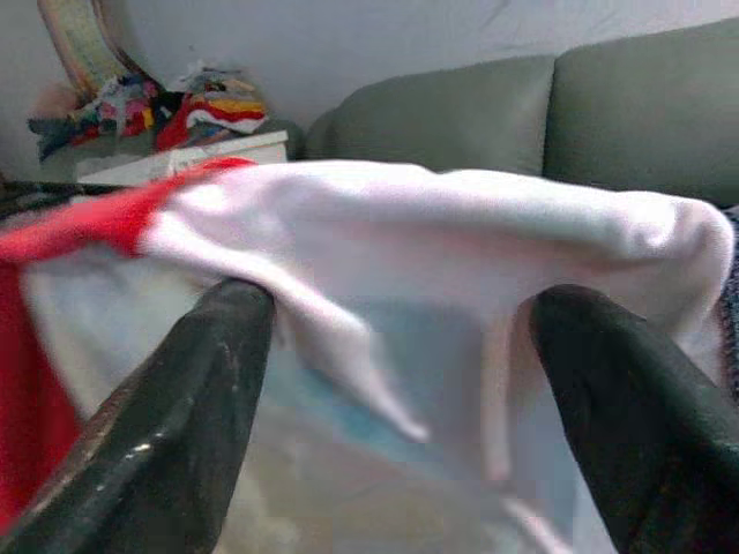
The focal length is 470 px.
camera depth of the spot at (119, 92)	127.4 centimetres
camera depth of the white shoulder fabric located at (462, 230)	9.2 centimetres
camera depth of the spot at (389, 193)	9.2 centimetres
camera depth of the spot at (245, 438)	8.0 centimetres
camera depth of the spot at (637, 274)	9.4 centimetres
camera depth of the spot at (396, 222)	9.4 centimetres
